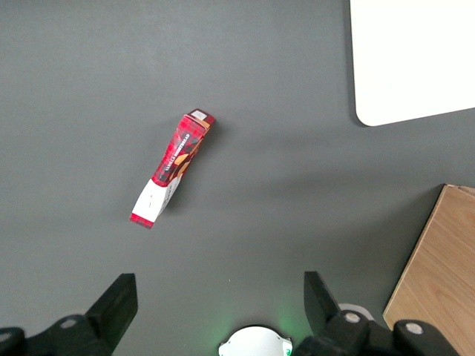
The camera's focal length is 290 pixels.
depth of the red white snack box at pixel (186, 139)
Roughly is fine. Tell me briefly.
Approximately 17 inches.
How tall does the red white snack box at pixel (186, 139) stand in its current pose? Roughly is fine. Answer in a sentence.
It stands 4 inches high.
